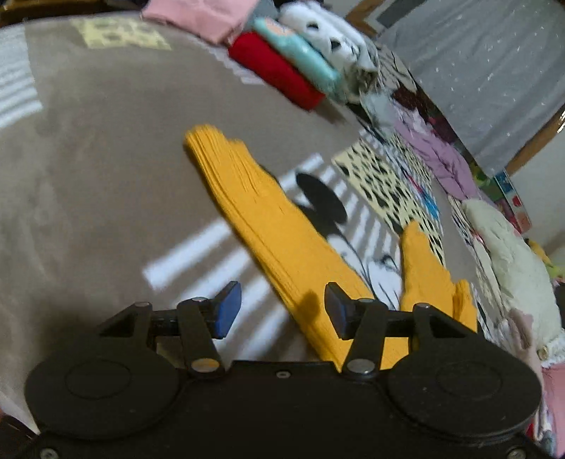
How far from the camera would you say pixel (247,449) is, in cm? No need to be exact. 4 cm
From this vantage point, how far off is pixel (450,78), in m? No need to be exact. 1.17 m
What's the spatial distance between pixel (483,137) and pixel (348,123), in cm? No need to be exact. 129 cm
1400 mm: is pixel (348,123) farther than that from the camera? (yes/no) no
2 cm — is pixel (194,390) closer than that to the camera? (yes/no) no
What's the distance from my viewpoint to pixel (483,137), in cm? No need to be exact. 122 cm
